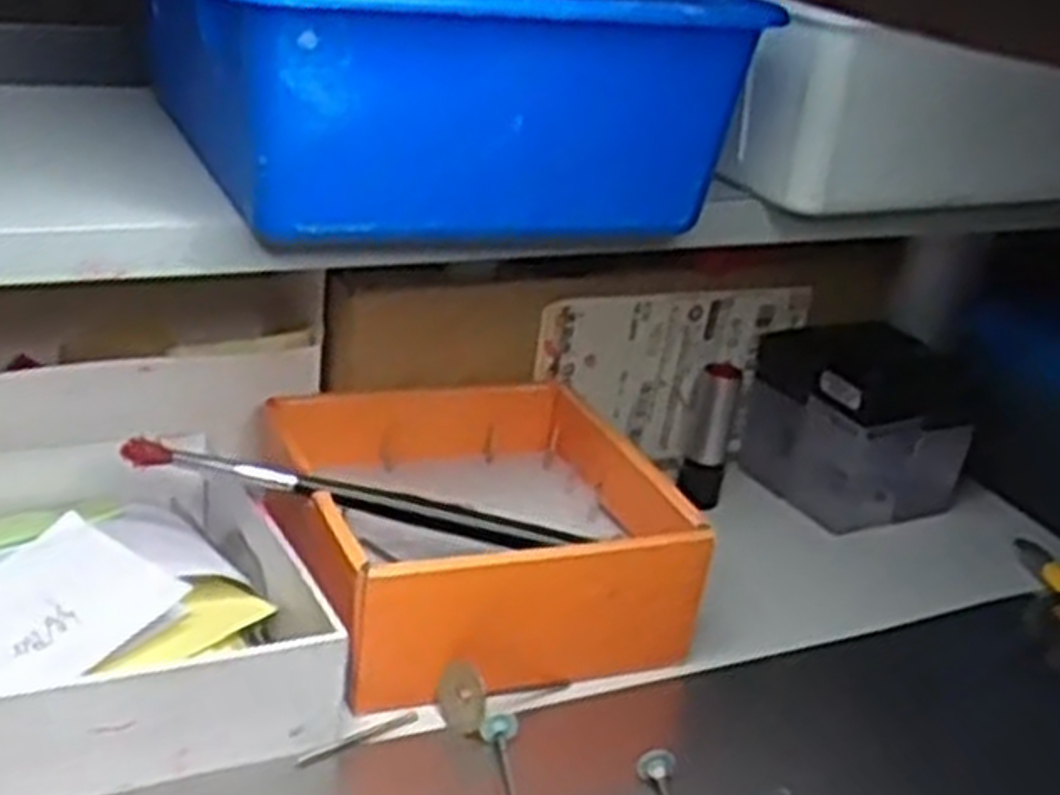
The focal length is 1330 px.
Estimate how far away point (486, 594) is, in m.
0.430
